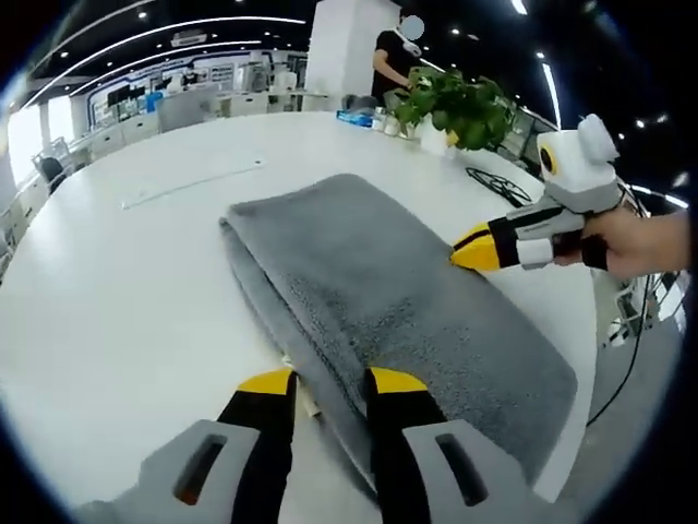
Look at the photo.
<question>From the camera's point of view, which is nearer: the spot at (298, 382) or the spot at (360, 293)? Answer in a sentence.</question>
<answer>In this photo, of the spot at (298, 382) and the spot at (360, 293), the one closer to the camera is the spot at (298, 382).</answer>
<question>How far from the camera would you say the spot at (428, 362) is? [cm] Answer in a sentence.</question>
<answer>The spot at (428, 362) has a depth from the camera of 12.1 cm.</answer>
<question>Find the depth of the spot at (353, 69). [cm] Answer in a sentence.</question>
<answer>Looking through the camera, the spot at (353, 69) is about 215.3 cm away.</answer>
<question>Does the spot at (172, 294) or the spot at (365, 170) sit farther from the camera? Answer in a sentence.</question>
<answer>Of the spot at (172, 294) and the spot at (365, 170), the one with the larger depth is the spot at (365, 170).</answer>
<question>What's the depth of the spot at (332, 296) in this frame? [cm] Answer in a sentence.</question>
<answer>The camera is separated from the spot at (332, 296) by 14.4 cm.</answer>
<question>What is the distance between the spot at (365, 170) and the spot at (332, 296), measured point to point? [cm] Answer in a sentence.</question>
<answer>The distance from the spot at (365, 170) to the spot at (332, 296) is 29.5 cm.</answer>
